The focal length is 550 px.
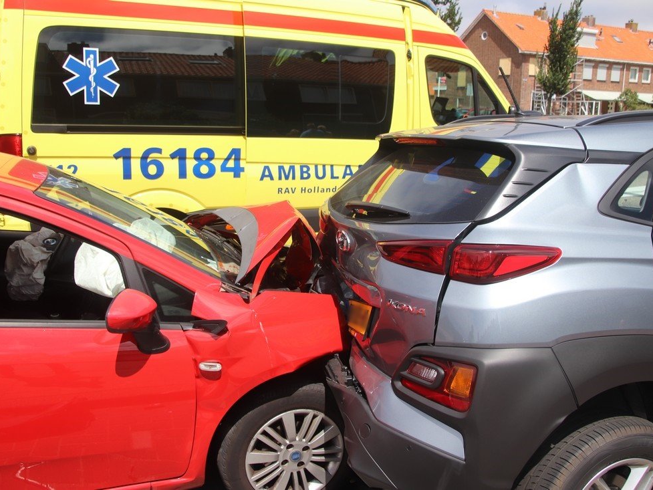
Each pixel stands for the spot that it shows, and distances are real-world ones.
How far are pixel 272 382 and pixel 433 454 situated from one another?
792mm

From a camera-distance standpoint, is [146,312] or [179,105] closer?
[146,312]

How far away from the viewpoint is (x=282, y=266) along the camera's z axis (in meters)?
3.15

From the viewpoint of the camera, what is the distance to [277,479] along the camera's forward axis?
7.93 ft

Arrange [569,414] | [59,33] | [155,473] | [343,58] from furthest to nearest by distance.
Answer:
[343,58], [59,33], [155,473], [569,414]

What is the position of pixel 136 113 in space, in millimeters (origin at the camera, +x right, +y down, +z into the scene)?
(-1609, -1106, 4673)

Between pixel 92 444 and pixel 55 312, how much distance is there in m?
0.81

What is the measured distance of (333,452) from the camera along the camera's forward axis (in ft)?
8.17

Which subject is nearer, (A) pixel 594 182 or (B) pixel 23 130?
(A) pixel 594 182

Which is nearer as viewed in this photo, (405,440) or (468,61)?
(405,440)

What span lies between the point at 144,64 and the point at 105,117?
55cm

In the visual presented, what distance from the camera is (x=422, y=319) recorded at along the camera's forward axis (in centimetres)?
195

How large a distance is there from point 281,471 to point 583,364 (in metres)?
1.33

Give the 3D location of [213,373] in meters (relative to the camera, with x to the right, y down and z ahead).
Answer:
(-0.45, 0.51, 2.19)

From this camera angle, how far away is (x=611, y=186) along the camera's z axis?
2.02 metres

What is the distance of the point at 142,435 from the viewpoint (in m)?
2.13

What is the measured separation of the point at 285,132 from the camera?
5.24m

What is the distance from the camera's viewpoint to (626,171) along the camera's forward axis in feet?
6.73

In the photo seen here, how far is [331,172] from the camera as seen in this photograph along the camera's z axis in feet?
18.0

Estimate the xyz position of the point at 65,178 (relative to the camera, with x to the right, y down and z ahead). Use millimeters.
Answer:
(-1294, -328, 2743)

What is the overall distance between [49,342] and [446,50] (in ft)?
16.9

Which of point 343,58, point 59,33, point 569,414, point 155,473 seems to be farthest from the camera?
point 343,58

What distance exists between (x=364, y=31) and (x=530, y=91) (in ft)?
138
